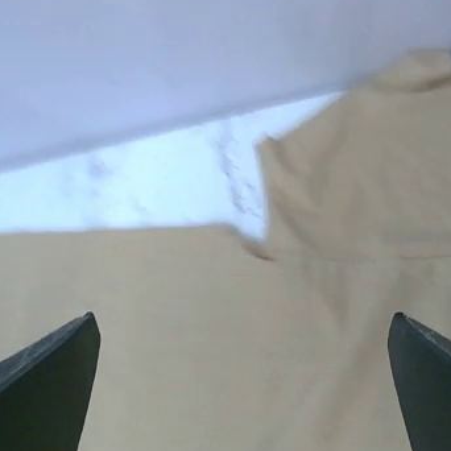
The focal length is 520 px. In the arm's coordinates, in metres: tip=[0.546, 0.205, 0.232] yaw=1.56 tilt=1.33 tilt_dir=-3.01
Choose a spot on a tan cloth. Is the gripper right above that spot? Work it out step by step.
Tan cloth: pixel (244, 447)
Spot straight below the gripper: (419, 414)
Offset right in the picture ≈ -0.126 m
Offset up in the picture ≈ -0.013 m
Picture right, in the arm's axes = (cos(yaw), sin(yaw)) = (cos(1.56), sin(1.56)) = (0.011, 1.000)
Picture up, in the arm's axes = (-sin(yaw), cos(yaw)) = (-1.000, 0.011)
Move = offset right · picture right + offset up · picture up = -0.126 · (0.011, 1.000) + (-0.013) · (-1.000, 0.011) = (0.012, -0.126) m
Goal = tip + move = (0.546, 0.205) + (0.012, -0.126) = (0.558, 0.079) m
Distance to move = √(0.012² + (-0.126)²) = 0.127 m
Lined up (within 0.02 m)? 0.127 ≥ 0.02, so no
